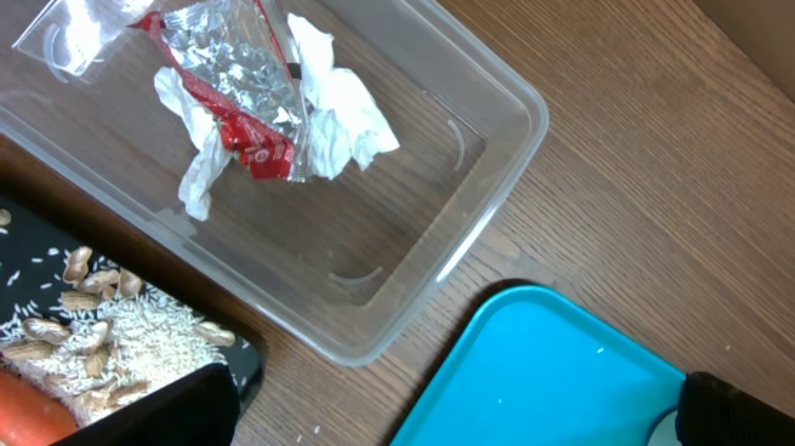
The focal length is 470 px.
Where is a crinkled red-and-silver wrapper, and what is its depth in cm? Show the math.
Position in the image: (223, 37)
Edge pixels: (203, 2), (264, 178)
Apparent span = sqrt((264 - 203)^2 + (178 - 2)^2) = 186 px
Actual span ≈ 10.6 cm
Distance from the camera = focal length * actual span / apparent span = 470 * 10.6 / 186 = 26.8 cm
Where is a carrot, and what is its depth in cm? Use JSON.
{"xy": [36, 419], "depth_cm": 28.4}
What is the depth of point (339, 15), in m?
0.337
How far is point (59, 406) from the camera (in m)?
0.297
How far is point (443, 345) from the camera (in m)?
0.354
